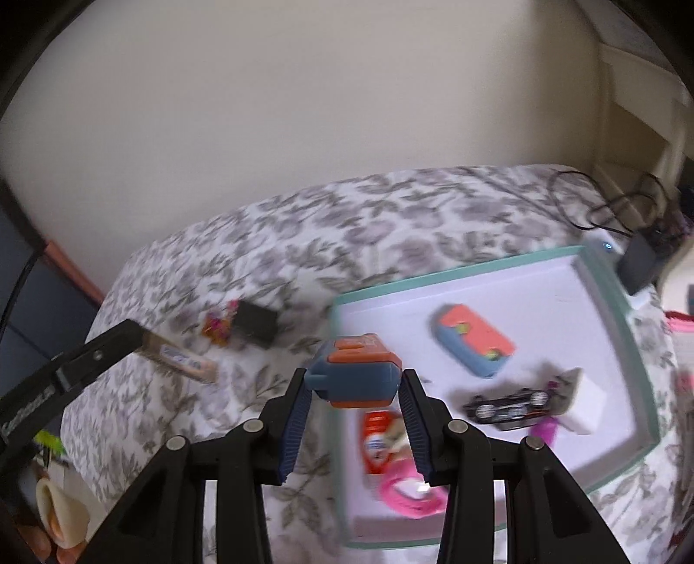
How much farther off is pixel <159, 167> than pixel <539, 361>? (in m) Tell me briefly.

Close to 0.257 metres.

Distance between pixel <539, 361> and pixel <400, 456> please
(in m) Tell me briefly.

Roughly 0.149 metres in a straight line.

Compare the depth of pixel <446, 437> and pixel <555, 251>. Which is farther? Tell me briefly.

pixel <555, 251>

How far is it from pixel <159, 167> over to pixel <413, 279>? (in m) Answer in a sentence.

I'd say 0.634 metres.

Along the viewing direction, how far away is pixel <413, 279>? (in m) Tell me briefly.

About 0.249 metres from the camera.

